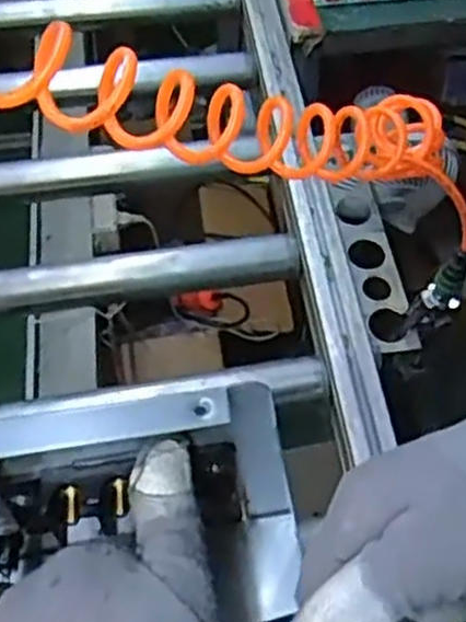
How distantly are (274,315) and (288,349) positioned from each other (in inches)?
2.79

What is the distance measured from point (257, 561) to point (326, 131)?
30.8cm

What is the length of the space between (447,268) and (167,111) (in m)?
0.323

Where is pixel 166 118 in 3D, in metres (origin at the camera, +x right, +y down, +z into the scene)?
(-0.043, -0.125, 0.526)

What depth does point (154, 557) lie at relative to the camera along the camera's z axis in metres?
0.304

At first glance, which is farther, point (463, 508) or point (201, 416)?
point (201, 416)

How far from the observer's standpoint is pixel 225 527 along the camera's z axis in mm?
416

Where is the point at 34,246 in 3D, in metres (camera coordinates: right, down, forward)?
(-0.259, -0.086, 1.093)

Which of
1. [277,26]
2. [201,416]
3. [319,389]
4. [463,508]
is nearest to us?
[463,508]

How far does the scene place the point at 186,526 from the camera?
1.022 feet

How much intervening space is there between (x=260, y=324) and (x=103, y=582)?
99.8cm

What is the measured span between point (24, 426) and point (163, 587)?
0.074 m

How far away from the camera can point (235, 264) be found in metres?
0.839

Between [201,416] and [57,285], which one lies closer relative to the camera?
[201,416]

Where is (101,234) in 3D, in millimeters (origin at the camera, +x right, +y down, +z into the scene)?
(-177, -105, 1120)

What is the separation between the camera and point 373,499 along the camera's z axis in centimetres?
28.9

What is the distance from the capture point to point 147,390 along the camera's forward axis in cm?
76.3

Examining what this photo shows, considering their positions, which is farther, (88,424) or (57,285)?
(57,285)

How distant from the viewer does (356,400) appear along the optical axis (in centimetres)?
71.8

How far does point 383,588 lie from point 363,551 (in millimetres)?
13

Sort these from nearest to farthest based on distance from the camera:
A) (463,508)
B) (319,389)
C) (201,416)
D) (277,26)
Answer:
1. (463,508)
2. (201,416)
3. (319,389)
4. (277,26)

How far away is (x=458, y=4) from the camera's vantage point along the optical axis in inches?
38.28

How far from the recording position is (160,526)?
1.014 feet
